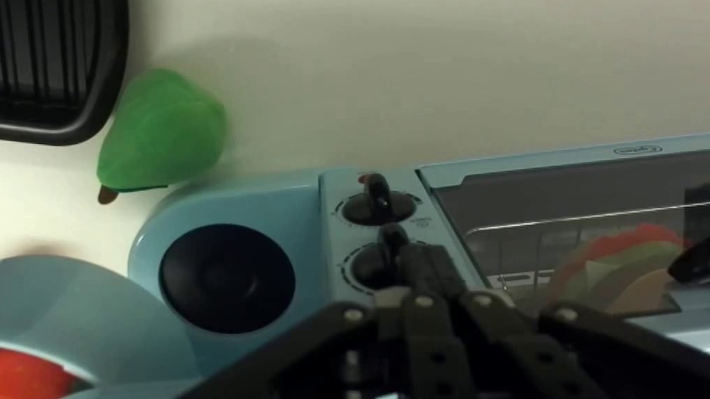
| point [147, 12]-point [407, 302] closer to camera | Point [407, 302] |
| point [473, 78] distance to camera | 32.6 cm |
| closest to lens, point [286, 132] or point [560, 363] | Point [560, 363] |
